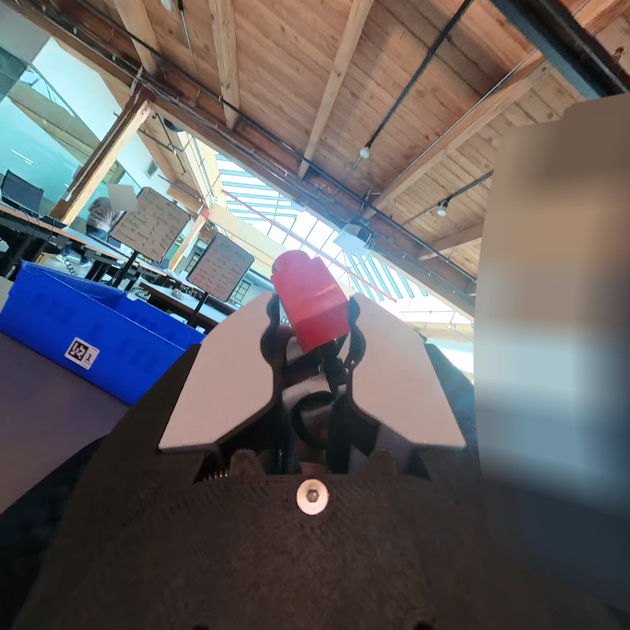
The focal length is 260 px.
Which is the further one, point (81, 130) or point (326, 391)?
point (81, 130)

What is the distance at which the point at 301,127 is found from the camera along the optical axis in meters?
3.596

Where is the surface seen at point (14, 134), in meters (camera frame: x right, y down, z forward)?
(-4.372, -2.633, 3.846)

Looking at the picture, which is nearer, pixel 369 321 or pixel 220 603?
pixel 220 603

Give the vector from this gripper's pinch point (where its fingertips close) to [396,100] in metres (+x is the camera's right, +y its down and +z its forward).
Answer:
(0.811, -2.113, 2.473)

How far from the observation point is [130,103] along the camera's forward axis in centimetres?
381.8

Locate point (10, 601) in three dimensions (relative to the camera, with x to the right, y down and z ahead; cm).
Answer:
(-14.4, 13.6, 12.6)

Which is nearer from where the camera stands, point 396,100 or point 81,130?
point 396,100

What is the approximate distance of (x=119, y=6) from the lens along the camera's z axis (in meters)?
2.880

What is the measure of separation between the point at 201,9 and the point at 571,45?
134.77 inches

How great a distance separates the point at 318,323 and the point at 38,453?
0.277 metres

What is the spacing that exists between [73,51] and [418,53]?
472.2cm

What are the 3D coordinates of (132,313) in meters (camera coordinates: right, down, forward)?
(-0.390, -0.002, 0.566)

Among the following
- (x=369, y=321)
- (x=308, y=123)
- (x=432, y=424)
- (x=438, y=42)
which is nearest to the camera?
(x=432, y=424)

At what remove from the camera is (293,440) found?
20.1cm

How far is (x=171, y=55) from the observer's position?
3.612 m

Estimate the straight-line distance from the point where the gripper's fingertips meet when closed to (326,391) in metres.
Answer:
0.107

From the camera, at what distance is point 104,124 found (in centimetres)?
488.0

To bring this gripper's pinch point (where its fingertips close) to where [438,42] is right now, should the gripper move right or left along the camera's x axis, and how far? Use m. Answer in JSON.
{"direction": "right", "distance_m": 0.927}

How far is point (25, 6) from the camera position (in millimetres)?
3477

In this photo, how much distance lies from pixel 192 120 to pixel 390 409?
5.275 meters

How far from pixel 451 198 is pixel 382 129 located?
3.933 ft

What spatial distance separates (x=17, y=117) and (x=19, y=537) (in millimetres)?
6245

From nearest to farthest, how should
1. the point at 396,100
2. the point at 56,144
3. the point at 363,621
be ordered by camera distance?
the point at 363,621, the point at 396,100, the point at 56,144

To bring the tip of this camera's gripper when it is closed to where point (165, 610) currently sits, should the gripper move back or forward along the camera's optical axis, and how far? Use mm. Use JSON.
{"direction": "back", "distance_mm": 106}

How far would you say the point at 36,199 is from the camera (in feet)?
10.161

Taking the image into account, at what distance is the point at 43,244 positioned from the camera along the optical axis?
2.568m
